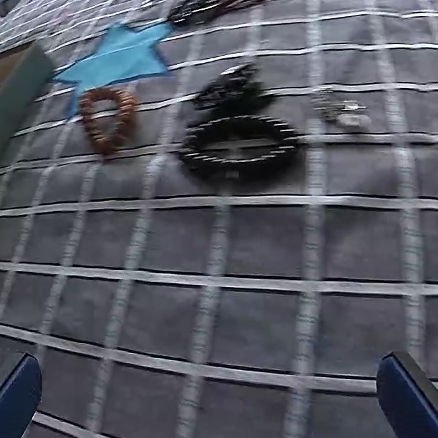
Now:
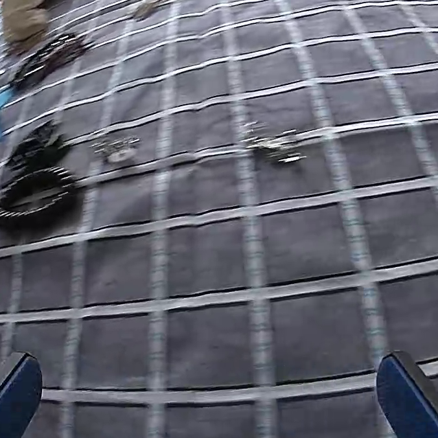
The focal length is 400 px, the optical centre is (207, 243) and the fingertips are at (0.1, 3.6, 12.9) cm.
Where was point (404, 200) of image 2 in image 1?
out of view
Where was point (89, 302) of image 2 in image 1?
[329, 275]
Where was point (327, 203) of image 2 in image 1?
out of view
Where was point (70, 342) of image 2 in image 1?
[304, 318]
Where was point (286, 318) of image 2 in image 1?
out of view
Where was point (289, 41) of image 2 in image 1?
out of view
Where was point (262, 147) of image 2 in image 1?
out of view
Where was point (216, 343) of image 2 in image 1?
out of view
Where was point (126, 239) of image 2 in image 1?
[371, 211]
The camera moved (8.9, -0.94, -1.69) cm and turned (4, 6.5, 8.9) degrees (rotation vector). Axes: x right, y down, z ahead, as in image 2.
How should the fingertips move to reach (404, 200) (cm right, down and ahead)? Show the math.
Same point in image 1: out of view, so can't triangulate
Estimated depth ≈ 15.6 cm
Right of the camera ≈ 8.5 cm
Down from the camera ≈ -1.8 cm
Offset = (right, down, depth) − fingertips = (8.5, -1.8, 15.6) − (0.1, 3.6, 12.9) = (8.4, -5.4, 2.7) cm
Between the fingers? no
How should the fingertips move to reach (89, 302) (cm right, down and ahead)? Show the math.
Same point in image 1: (329, 275)
Lens distortion: small
With the camera's turn undone = (329, 275) rotated by (-4, -6.5, -8.9) degrees = (287, 286)
Shift in x = 287 − 89 = 198 px
Pixels from centre = 287 − 207 = 80 px
Depth = (focal length × move right − pixels from centre × move ahead) / shift = (400 × 8.9 − 80 × (-1.69)) / 198 = (3560 − (-135.2)) / 198 = 3695.2 / 198 = 18.7 cm
Right of the camera ≈ -5.7 cm
Down from the camera ≈ 2.8 cm
Offset = (right, down, depth) − fingertips = (-5.7, 2.8, 18.7) − (0.1, 3.6, 12.9) = (-5.8, -0.8, 5.8) cm
Between the fingers? no
